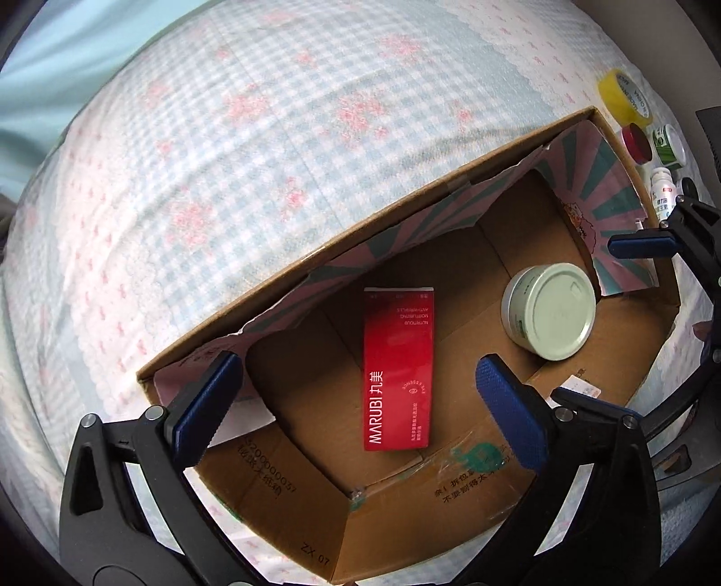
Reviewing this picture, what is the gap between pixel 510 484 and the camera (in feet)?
0.353

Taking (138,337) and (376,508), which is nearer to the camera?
(376,508)

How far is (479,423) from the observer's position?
0.563 feet

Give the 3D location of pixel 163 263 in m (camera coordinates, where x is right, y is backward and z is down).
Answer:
(-0.172, -0.198, -0.011)

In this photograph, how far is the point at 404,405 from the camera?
15.0 cm

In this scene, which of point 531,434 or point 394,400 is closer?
point 531,434

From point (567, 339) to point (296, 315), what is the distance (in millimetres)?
186

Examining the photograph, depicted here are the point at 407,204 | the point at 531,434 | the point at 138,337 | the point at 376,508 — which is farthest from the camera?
the point at 138,337

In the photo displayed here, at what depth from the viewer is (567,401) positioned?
0.309 feet

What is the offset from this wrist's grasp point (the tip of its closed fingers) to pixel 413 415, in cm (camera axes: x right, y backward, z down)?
(3.2, -1.9, 4.9)

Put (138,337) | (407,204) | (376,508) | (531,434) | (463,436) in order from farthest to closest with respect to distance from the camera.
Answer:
(138,337) > (463,436) > (376,508) > (407,204) > (531,434)

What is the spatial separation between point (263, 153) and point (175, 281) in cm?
13.0

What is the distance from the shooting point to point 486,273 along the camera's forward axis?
0.194 meters

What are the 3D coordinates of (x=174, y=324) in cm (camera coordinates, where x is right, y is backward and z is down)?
(-15.8, -19.5, 4.1)

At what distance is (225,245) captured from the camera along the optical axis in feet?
0.650

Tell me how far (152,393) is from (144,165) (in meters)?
0.236

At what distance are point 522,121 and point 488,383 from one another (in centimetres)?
24.1

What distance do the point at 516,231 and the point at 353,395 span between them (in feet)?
0.585

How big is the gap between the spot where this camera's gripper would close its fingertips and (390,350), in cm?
3.0

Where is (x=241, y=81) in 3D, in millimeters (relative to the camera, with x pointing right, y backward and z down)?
(-119, -208, -194)

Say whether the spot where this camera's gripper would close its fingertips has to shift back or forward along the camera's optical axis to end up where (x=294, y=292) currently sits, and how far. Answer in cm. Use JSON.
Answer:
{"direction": "back", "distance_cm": 1.9}

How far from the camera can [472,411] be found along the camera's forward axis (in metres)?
0.188

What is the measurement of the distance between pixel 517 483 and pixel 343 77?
33.3 cm

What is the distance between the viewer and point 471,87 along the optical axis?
0.205m

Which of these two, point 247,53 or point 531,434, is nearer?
point 531,434

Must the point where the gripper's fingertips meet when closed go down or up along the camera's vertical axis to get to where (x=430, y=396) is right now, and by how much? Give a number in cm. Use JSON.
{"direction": "down", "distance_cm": 3.7}

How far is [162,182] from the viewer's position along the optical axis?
203 mm
